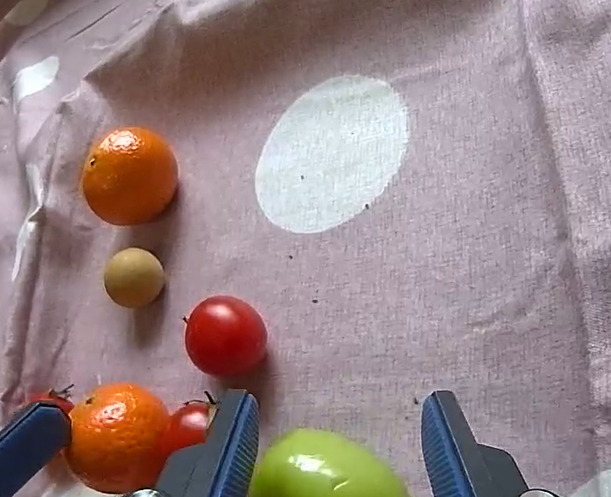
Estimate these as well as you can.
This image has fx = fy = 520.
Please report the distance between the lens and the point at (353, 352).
Maybe 16.6 cm.

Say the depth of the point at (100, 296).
24.7 cm or so.

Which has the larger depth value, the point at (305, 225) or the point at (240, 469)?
the point at (305, 225)

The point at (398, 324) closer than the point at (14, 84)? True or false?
true

